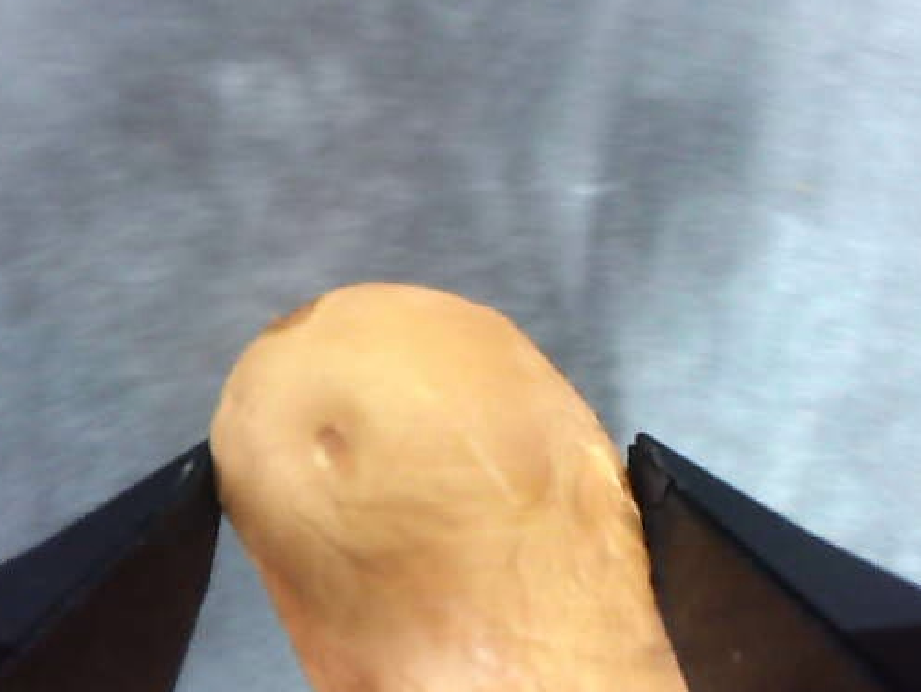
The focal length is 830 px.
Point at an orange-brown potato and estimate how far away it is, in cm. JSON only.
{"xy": [432, 532], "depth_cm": 10.5}
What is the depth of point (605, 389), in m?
0.175
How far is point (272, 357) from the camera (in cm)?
11.7
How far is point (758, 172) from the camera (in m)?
0.178
